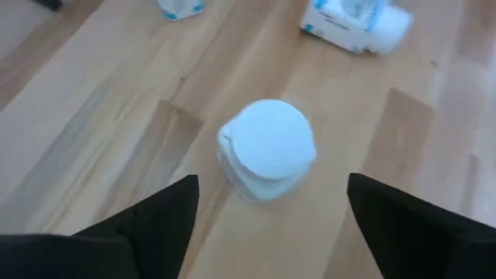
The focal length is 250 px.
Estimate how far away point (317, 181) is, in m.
0.201
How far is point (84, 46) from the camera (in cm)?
20.3
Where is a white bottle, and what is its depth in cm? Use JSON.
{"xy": [364, 24], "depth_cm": 20.4}
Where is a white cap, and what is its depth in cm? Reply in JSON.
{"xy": [395, 19], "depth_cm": 20.9}
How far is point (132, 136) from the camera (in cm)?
19.0
